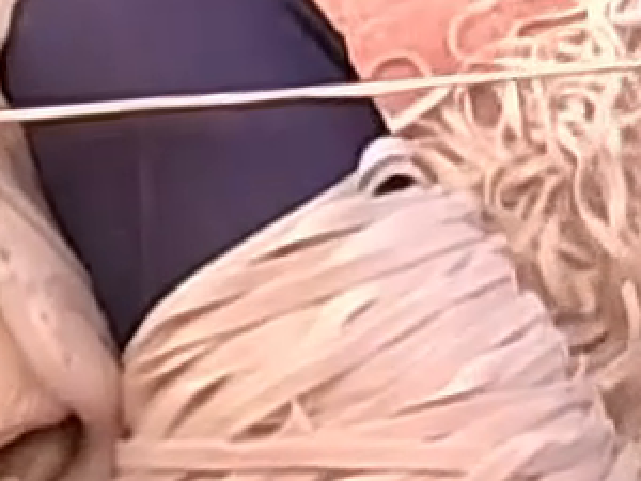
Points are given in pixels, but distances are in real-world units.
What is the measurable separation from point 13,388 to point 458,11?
0.52 meters

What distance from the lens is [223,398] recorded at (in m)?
0.45

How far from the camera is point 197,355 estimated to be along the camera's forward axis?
453mm

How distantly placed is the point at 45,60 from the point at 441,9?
466 mm

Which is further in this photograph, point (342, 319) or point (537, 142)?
point (537, 142)

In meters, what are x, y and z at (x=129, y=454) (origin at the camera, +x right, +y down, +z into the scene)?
(-0.057, 0.064, 0.469)

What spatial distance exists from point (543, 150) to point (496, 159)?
2.6cm

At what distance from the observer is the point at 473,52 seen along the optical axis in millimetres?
916

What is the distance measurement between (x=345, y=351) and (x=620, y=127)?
444 mm

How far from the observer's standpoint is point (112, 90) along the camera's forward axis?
46.9 centimetres

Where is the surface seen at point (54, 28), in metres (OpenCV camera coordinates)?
(-0.083, -0.066, 0.492)

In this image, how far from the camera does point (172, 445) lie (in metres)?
0.45

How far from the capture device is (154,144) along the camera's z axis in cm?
47.0

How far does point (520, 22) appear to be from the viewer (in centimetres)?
92.2

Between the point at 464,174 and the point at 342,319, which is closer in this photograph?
the point at 342,319

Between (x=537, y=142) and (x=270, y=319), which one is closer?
(x=270, y=319)

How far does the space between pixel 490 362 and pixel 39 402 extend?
0.435 ft

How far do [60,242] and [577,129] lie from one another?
43.0 centimetres

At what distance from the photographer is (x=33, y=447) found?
485mm

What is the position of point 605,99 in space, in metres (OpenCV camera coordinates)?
(0.153, -0.075, 0.876)

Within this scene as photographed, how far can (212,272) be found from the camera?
0.46 m
